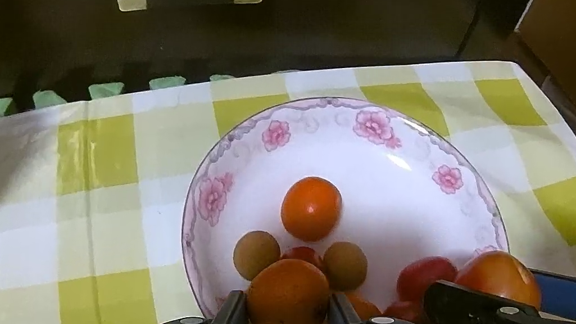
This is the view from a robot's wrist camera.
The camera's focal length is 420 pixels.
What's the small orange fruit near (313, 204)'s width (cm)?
Around 3.1 centimetres
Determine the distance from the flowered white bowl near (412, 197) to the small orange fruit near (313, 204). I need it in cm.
Around 7.8 centimetres
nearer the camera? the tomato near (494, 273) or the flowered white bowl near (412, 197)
The tomato
